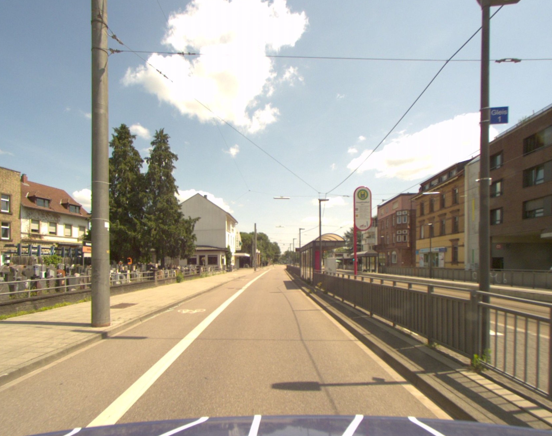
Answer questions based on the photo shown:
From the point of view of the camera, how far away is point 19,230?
109 ft

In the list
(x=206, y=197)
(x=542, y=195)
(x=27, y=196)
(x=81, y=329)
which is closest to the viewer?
(x=81, y=329)

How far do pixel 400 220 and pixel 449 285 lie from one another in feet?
138

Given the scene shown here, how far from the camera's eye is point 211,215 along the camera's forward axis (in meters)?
53.5

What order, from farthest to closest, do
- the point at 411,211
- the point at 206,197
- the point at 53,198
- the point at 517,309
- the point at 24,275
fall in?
the point at 411,211
the point at 206,197
the point at 53,198
the point at 24,275
the point at 517,309

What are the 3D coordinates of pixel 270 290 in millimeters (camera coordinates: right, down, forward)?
(-406, 4370, 17545)

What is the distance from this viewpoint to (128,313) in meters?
8.90

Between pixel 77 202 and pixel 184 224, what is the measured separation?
21.5 m

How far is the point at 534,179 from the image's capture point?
1160 inches

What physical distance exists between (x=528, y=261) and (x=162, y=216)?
128ft

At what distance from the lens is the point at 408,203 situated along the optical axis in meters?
58.5

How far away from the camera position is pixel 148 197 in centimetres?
3007

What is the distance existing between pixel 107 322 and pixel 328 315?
5.85 meters

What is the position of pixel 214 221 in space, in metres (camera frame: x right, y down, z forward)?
(-11.05, 0.70, 53.15)

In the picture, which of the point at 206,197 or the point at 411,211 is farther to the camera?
the point at 411,211

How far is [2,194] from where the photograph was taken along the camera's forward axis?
106 ft

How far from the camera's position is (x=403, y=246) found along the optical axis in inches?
2257

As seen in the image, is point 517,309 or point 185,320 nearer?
point 185,320

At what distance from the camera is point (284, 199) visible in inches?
1272

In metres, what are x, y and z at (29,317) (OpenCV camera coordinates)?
(-6.76, 2.67, 7.49)

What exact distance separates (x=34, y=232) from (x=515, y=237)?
55.6 m

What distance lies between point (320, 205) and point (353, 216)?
6376 mm

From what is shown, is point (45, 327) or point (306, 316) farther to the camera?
point (306, 316)
